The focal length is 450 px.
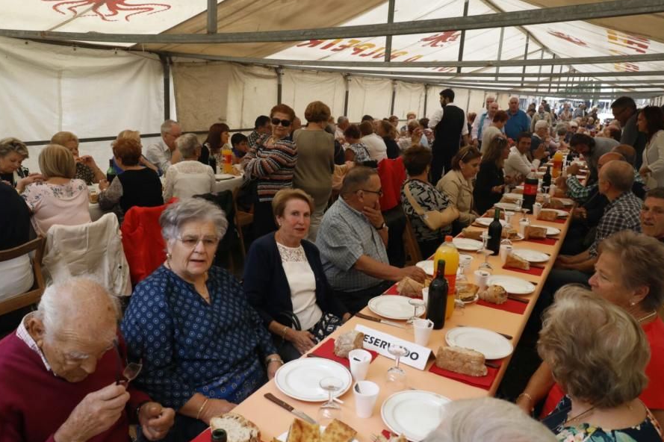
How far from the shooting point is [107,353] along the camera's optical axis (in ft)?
5.19

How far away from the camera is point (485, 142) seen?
22.7 ft

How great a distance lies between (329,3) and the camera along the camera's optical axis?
502 cm

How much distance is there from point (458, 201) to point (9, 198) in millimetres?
3784

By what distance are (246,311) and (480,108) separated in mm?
22347

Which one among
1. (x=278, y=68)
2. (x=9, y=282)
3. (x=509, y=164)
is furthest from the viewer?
(x=278, y=68)

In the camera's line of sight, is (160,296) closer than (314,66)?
Yes

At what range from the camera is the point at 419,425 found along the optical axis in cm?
141

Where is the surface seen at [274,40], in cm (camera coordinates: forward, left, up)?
(307, 39, 122)

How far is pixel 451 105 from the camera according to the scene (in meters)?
6.98

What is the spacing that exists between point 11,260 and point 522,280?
3.33m

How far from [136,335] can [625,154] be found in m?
5.48

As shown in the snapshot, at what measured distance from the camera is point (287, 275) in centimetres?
250

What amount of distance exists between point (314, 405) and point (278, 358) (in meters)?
0.67

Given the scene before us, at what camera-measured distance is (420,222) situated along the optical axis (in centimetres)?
401

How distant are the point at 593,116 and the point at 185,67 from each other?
16.0 meters

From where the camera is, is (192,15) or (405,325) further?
(192,15)

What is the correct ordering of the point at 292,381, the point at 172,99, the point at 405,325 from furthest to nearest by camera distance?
the point at 172,99
the point at 405,325
the point at 292,381

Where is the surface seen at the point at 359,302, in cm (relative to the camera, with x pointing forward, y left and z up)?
(307, -19, -56)

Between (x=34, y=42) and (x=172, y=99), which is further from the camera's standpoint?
(x=172, y=99)

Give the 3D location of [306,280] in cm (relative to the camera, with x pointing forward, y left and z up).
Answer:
(257, 14, -34)

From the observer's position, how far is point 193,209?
1972 mm

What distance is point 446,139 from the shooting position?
7.22m
